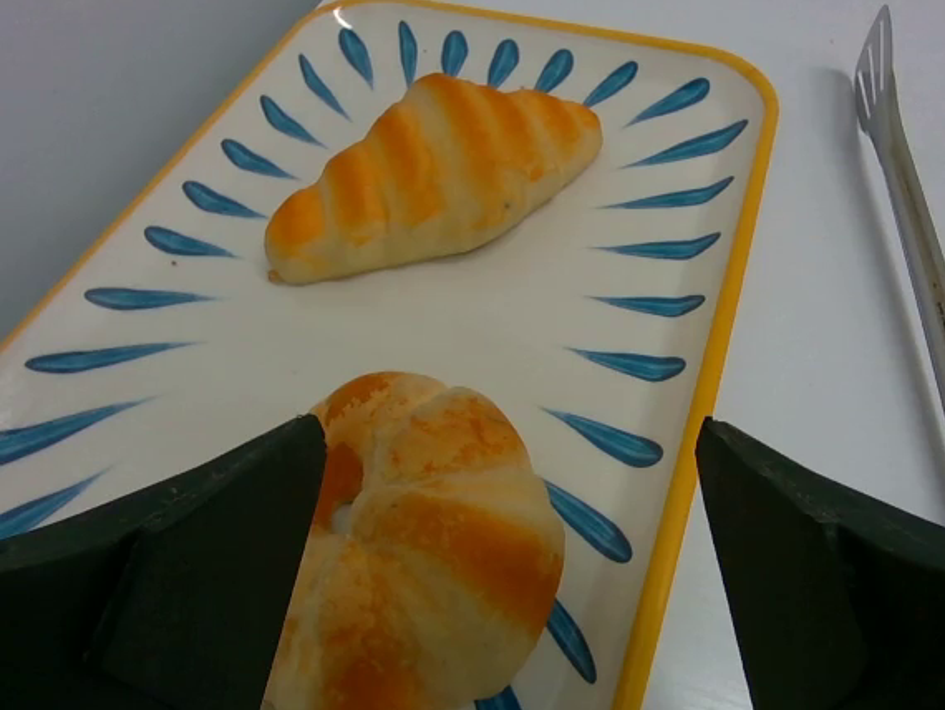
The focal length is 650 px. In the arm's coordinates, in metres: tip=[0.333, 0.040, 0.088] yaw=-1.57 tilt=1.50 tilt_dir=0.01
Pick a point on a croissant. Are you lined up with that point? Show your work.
Croissant: pixel (461, 156)
Spot straight below the gripper: (513, 500)
Gap right in the picture ≈ -0.023 m
Gap up in the picture ≈ 0.142 m
Picture right, in the arm's axes = (cos(yaw), sin(yaw)) = (cos(-1.57), sin(-1.57)) = (0.001, -1.000)
Picture up, in the arm's axes = (-sin(yaw), cos(yaw)) = (1.000, 0.001)
Move = gap right * picture right + gap up * picture up = -0.023 * (0.001, -1.000) + 0.142 * (1.000, 0.001) = (0.142, 0.023) m
Target = tip + move = (0.333, 0.040) + (0.142, 0.023) = (0.475, 0.063) m
Distance to move = sqrt(0.142^2 + 0.023^2) = 0.144 m
Lined up (within 0.02 m)? 0.144 >= 0.02, so no
